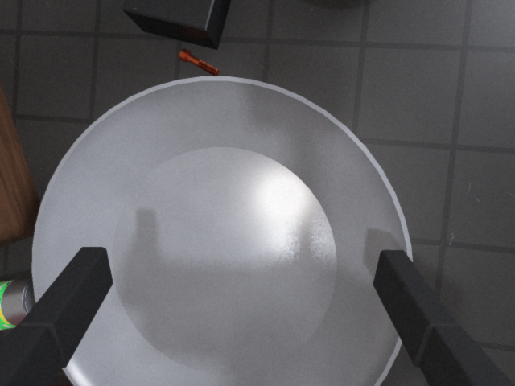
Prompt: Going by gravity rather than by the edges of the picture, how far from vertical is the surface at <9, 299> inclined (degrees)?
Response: about 69°

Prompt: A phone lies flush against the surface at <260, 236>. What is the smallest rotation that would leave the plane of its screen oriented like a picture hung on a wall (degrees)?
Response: about 90°

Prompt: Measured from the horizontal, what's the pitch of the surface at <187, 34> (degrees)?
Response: about 90°

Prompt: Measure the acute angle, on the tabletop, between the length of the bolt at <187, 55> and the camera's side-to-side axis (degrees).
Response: about 30°

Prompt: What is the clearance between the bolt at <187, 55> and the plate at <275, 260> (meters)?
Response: about 0.018 metres

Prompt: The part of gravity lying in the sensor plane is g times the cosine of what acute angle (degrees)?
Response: about 83°

